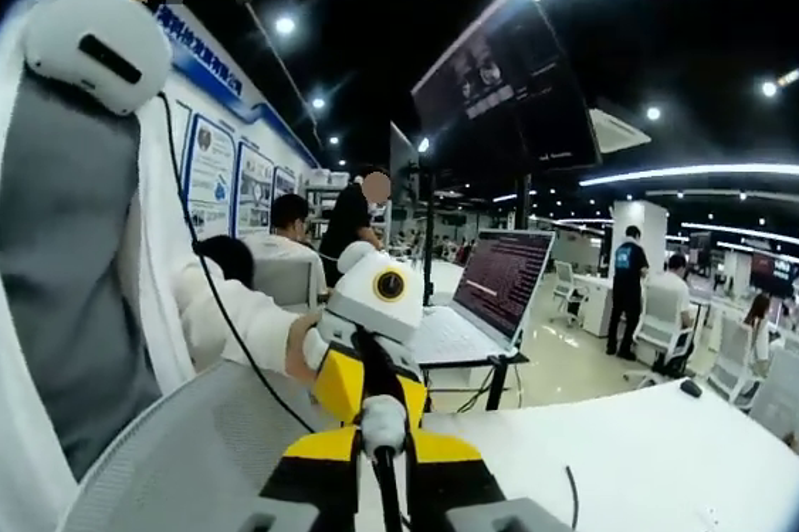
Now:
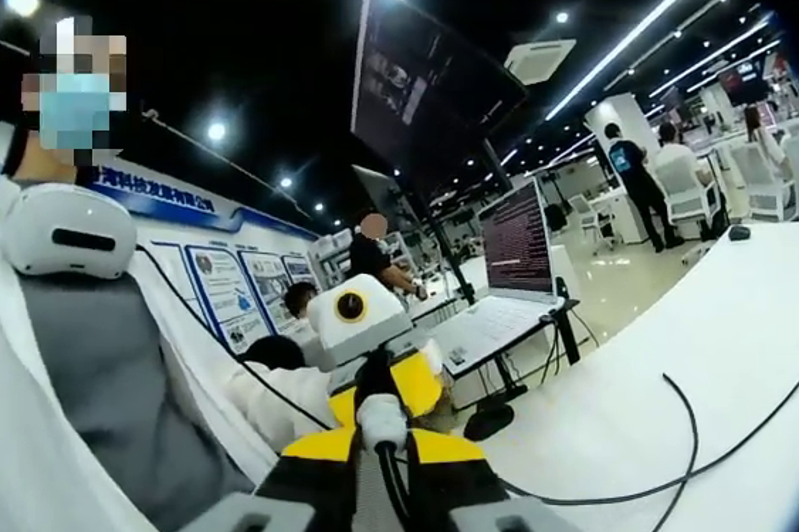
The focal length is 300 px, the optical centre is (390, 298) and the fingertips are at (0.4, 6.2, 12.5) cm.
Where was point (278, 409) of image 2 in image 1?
[217, 323]
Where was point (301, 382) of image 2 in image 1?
[256, 309]
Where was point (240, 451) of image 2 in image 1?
[161, 353]
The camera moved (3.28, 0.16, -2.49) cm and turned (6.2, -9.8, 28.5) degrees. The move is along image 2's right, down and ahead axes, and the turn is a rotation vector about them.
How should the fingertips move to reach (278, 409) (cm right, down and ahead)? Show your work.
In image 1: (217, 323)
Lens distortion: too large to triangulate
Estimated depth ~ 31.6 cm
Right of the camera ~ -13.0 cm
Down from the camera ~ 13.0 cm
Offset = (right, down, depth) - fingertips = (-13.0, 13.0, 31.6) - (0.4, 6.2, 12.5) = (-13.4, 6.8, 19.1) cm
Is that point where the fingertips would close? no
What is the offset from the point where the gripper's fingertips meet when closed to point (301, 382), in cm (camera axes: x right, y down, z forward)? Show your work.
In image 1: (256, 309)
Lens distortion: too large to triangulate
Estimated depth ~ 34.4 cm
Right of the camera ~ -10.8 cm
Down from the camera ~ 10.3 cm
Offset = (right, down, depth) - fingertips = (-10.8, 10.3, 34.4) - (0.4, 6.2, 12.5) = (-11.2, 4.1, 21.9) cm
Is that point where the fingertips would close? no
